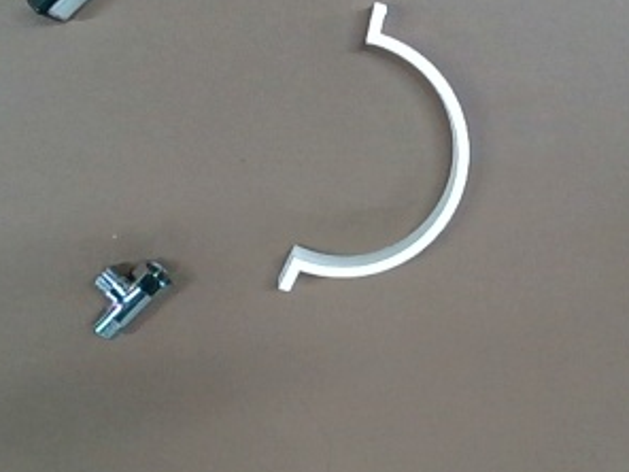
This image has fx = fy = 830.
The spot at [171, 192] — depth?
55 centimetres
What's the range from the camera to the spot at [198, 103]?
54 centimetres
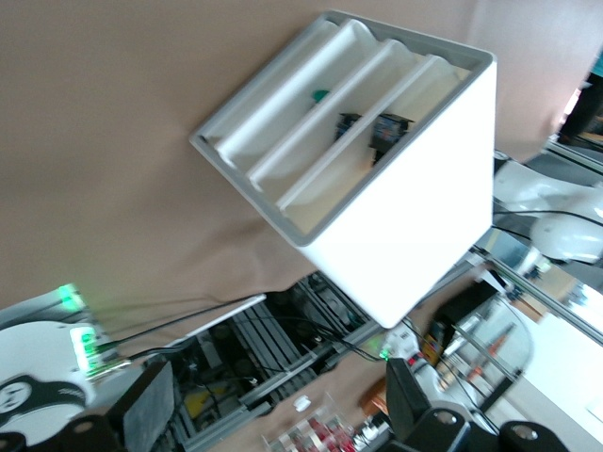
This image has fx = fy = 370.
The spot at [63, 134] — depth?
43 centimetres
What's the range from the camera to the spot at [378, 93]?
48 centimetres
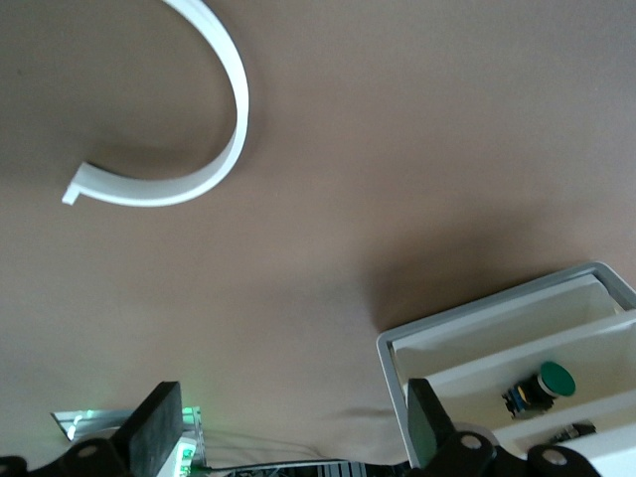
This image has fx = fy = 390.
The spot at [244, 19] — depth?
24 centimetres
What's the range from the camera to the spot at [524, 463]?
10 centimetres
